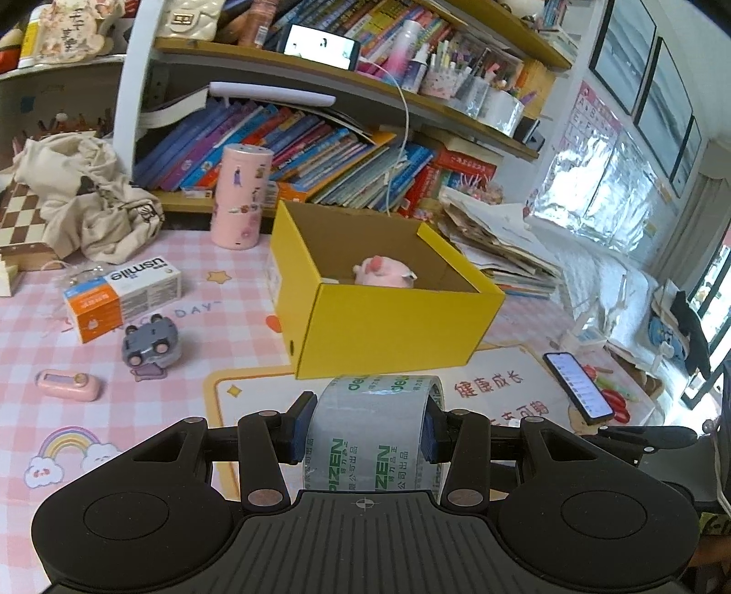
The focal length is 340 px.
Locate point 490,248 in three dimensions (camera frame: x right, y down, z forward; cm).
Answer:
(27.2, -14.9, 70.8)

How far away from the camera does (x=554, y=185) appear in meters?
1.288

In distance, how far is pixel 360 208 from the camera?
0.759 metres

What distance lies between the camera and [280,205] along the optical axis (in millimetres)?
425

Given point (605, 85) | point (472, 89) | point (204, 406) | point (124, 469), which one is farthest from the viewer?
point (605, 85)

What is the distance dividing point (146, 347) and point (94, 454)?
10.9 centimetres

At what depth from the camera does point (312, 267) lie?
0.301 metres

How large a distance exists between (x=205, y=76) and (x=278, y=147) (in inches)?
10.60

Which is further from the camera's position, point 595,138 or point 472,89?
point 595,138

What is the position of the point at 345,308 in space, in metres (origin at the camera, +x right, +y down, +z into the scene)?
(-0.019, -0.007, 0.308)

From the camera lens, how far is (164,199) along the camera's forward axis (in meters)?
0.514

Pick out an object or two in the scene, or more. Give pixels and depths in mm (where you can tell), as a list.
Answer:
- small pink gadget (69, 383)
- pink plush toy (384, 272): 451 mm
- chessboard (23, 220)
- toothpaste carton (123, 296): 300 mm
- counter (27, 375)
- little grey toy car (150, 345): 259 mm

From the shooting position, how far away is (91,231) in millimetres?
356

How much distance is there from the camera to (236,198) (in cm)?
47.4

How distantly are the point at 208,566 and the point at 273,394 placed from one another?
0.953 ft

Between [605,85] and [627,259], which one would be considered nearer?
[605,85]

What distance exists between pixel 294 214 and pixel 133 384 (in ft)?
0.993

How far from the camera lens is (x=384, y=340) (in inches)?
14.04
